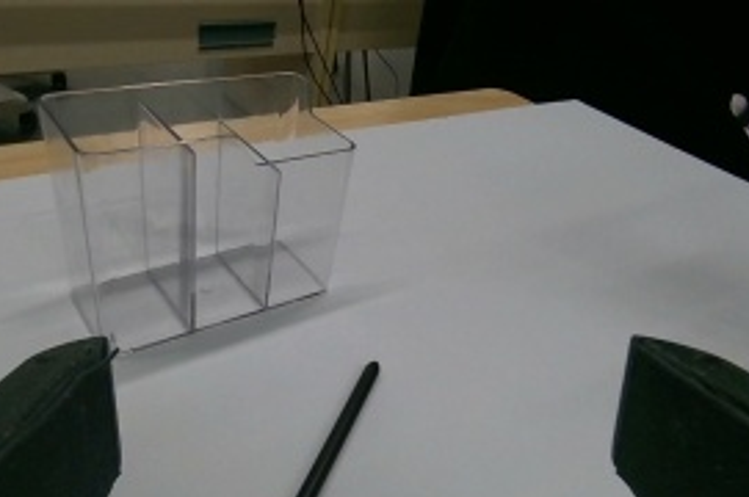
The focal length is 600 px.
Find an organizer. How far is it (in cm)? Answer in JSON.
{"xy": [200, 164], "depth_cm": 23.7}
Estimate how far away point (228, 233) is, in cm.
26.7
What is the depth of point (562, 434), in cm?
27.5
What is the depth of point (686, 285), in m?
0.388
